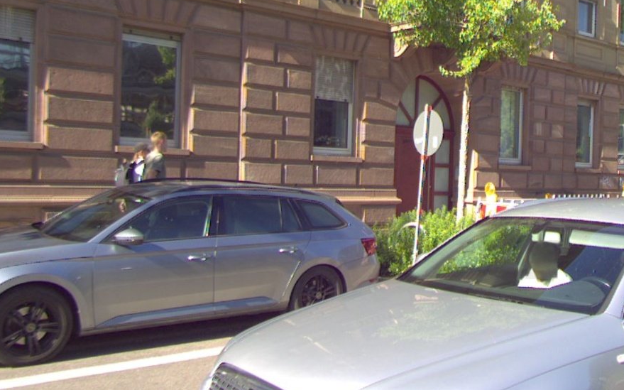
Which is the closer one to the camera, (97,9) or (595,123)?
(97,9)

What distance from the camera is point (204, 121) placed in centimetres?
1256

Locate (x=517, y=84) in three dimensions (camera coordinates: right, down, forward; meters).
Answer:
(5.18, -2.66, 17.17)

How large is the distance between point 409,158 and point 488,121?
2.17m

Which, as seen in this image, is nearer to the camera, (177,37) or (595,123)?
(177,37)

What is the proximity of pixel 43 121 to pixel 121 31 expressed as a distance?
6.02 feet

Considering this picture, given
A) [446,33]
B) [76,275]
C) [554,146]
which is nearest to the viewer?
[76,275]

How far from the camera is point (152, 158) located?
9970mm

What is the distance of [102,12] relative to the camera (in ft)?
37.8

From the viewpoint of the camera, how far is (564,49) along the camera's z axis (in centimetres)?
1788

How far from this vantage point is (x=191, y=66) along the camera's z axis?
1242cm

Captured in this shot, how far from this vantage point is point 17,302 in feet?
20.2

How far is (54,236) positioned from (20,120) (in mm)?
5189

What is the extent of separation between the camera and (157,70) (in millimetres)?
12330

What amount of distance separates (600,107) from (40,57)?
14676mm

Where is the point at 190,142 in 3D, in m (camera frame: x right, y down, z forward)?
(-2.04, -0.88, 12.48)

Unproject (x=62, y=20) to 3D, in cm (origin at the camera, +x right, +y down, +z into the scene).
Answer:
(-371, -254, 1119)

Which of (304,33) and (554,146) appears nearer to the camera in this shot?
(304,33)

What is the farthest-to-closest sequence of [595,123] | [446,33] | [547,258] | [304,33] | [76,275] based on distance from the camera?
[595,123]
[304,33]
[446,33]
[76,275]
[547,258]

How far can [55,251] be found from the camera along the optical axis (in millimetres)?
6317

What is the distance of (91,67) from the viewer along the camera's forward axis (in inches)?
452

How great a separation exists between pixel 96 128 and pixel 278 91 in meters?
3.31

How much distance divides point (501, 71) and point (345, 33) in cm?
466
